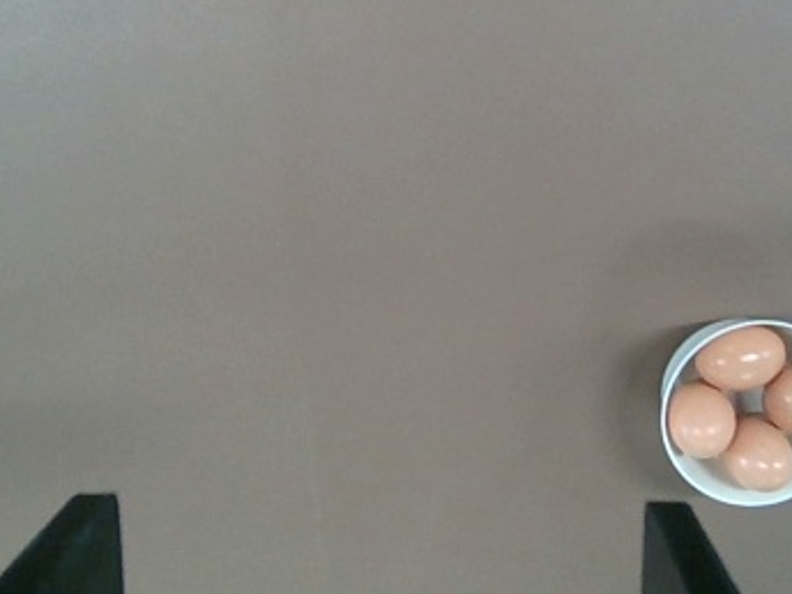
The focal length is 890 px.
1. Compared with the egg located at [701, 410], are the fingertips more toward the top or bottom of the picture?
Bottom
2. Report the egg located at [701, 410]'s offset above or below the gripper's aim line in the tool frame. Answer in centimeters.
down by 11.2
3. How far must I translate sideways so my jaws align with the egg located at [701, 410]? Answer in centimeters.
right by 16.6
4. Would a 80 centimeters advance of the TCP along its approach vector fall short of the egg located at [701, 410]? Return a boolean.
False
